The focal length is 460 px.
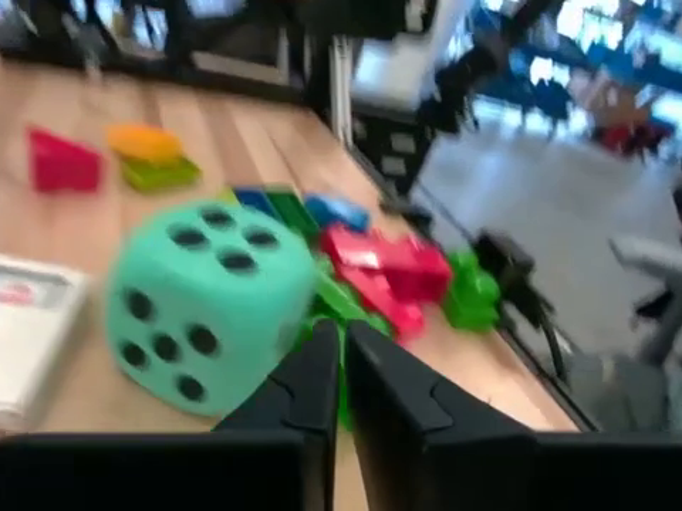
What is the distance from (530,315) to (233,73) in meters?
0.523

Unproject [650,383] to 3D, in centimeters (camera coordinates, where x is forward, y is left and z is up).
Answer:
(76.4, -48.8, -20.5)

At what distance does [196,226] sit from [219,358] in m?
0.064

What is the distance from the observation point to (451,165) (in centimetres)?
347.1

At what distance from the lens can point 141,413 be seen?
216 mm

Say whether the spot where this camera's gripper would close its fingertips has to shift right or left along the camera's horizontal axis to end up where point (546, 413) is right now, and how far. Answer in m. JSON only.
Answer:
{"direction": "right", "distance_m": 0.135}

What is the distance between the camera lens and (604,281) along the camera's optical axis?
259.6cm

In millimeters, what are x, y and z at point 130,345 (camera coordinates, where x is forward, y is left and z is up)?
(213, 102, -43)

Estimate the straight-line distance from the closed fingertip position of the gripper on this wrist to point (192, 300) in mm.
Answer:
99

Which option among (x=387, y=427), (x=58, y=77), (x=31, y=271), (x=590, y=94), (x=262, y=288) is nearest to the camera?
(x=387, y=427)

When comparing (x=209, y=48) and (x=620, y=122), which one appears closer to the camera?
(x=209, y=48)

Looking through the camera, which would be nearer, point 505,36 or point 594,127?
point 505,36

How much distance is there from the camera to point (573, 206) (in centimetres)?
349.8

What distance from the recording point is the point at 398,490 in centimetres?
6.8

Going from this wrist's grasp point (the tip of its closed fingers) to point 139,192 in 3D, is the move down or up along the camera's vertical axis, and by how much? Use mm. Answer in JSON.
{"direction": "up", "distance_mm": 73}

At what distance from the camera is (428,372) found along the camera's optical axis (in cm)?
7.7

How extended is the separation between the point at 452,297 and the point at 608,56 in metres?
5.232

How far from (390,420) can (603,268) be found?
9.998 ft

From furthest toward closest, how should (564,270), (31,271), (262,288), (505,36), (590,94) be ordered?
(590,94)
(564,270)
(505,36)
(31,271)
(262,288)

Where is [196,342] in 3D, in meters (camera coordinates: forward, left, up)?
(0.198, 0.064, -0.038)

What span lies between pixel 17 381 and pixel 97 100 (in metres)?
0.413

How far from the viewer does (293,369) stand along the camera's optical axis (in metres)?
0.076

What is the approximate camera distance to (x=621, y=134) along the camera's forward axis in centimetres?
493.9

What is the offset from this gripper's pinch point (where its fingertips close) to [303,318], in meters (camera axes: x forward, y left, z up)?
(0.121, 0.021, -0.012)

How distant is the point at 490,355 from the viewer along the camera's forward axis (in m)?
0.347

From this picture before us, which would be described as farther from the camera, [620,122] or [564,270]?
[620,122]

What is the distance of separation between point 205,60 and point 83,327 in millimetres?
532
